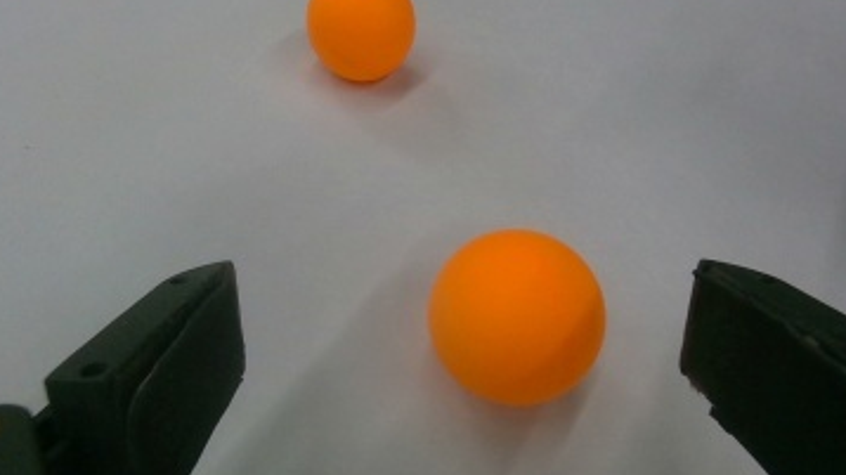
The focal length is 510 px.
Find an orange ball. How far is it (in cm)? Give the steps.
Location: (518, 315)
Opposite edges: (456, 255), (579, 378)
Apparent size = sqrt((579 - 456)**2 + (378 - 255)**2) = 174 px
True size ~ 3.7 cm
Depth = focal length * true size / apparent size = 510 * 3.7 / 174 = 10.8 cm
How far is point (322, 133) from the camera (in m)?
0.181
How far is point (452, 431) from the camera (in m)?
0.123
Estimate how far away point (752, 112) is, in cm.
21.5
